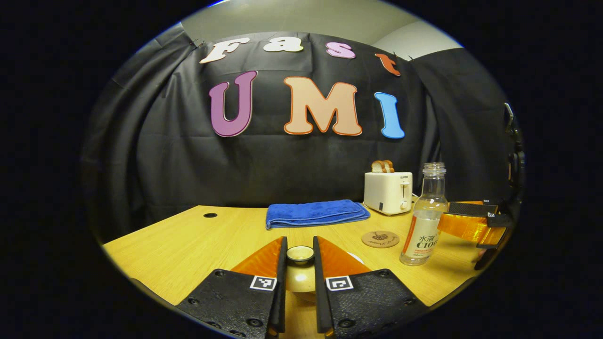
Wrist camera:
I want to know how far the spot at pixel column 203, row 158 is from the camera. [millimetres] 571mm
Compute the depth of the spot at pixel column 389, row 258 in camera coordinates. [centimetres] 19.2cm
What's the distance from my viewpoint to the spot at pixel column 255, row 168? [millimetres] 606mm
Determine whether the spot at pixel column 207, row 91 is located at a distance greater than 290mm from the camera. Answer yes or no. yes
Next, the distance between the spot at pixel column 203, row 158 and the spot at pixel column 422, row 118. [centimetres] 110.9cm
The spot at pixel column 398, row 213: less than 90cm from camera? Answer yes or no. yes
